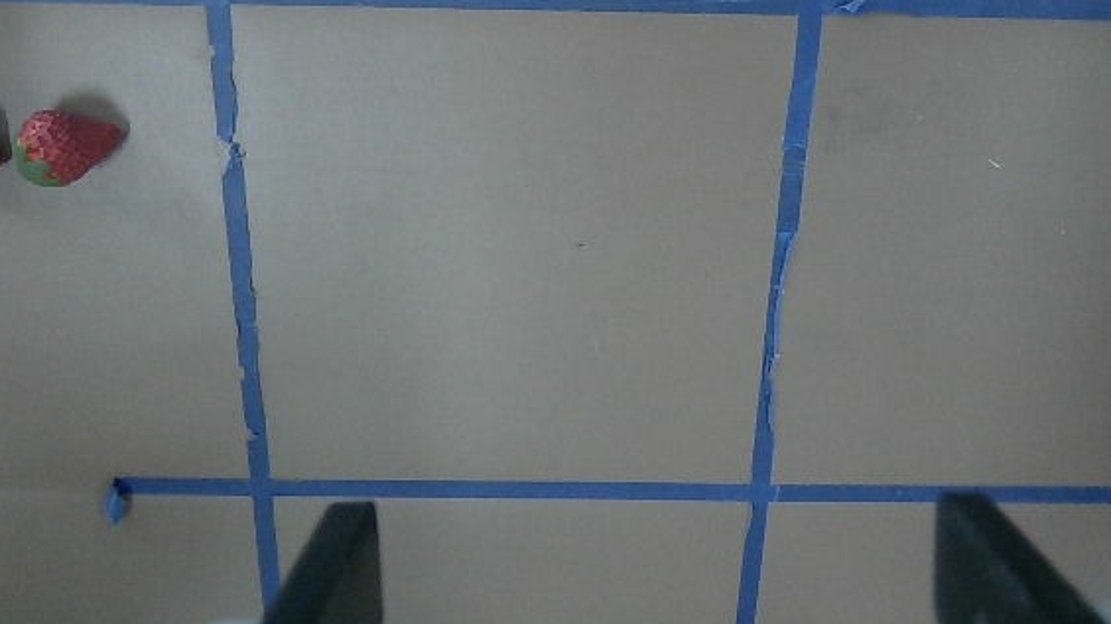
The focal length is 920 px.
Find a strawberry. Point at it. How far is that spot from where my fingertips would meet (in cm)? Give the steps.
Where the fingertips would meet: pixel (651, 519), depth ≈ 16.0 cm
Strawberry: pixel (60, 146), depth ≈ 36.3 cm
Forward = object depth − fingertip depth = 36.3 − 16.0 = 20.3 cm
Right of the fingertips ≈ -22.0 cm
Down from the fingertips ≈ -7.5 cm
Distance = √(forward² + right² + down²) = √(20.3² + (-22.0)² + (-7.5)²) = 30.9 cm
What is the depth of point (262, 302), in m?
0.414
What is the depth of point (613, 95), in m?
0.387
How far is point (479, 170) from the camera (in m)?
0.397
